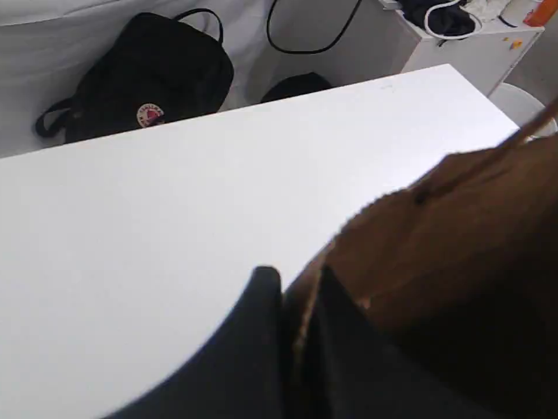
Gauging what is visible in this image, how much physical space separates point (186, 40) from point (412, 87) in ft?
2.40

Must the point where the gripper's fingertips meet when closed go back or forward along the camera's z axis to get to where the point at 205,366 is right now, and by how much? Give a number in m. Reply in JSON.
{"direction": "back", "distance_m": 0.047}

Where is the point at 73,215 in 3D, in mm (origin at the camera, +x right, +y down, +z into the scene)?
(-155, 4, 400)

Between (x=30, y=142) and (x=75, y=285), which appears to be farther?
(x=30, y=142)

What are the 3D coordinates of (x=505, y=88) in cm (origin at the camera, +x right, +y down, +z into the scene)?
(79.8, -42.4, 182.3)

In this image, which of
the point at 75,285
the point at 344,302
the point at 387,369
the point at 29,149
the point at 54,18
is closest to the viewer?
the point at 387,369

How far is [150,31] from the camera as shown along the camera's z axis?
1.22 m

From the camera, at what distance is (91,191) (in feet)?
1.37

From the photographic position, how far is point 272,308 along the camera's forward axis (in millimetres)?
96

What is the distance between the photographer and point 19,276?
1.171ft

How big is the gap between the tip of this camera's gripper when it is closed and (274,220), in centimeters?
34.1

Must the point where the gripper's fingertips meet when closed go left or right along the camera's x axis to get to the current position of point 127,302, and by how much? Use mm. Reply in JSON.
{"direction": "left", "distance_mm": 109}

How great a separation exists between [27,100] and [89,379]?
42.50 inches

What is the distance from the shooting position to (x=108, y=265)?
38.5 centimetres

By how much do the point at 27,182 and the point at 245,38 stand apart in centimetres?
119.7

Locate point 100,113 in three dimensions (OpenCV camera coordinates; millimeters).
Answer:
(-411, -222, 1202)

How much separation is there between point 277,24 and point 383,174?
1057mm

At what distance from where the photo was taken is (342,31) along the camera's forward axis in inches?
51.62

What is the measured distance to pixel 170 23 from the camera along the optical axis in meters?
1.25

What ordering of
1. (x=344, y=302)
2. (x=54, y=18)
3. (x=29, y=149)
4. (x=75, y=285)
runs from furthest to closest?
(x=29, y=149), (x=54, y=18), (x=75, y=285), (x=344, y=302)

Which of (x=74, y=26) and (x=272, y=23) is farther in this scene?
(x=272, y=23)

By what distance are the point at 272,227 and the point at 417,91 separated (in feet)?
1.11

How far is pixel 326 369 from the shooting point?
77 mm

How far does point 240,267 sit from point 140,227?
0.280 ft

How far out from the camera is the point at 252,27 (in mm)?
1481

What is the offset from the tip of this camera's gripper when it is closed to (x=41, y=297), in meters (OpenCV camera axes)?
(-0.160, 0.036, 0.231)

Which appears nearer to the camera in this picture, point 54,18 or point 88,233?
point 88,233
